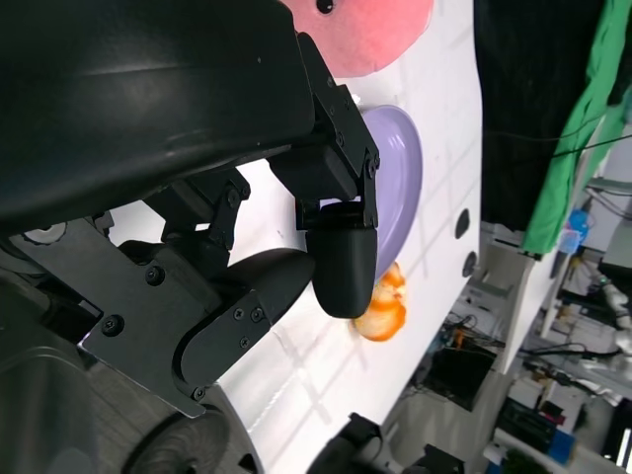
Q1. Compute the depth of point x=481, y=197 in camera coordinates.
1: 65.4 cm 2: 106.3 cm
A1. 2

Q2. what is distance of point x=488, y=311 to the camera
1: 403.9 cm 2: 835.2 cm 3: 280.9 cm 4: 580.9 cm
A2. 3

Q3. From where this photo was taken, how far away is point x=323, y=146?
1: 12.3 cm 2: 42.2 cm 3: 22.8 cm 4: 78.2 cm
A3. 1

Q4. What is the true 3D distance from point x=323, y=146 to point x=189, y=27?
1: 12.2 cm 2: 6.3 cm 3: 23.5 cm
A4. 2

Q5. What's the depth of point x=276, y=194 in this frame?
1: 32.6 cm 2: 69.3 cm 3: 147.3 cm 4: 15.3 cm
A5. 1

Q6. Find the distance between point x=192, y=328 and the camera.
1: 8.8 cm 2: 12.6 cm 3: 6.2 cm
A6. 1

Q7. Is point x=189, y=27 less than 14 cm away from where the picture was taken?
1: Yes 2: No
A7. 1

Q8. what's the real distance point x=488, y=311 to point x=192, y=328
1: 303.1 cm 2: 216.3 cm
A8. 1

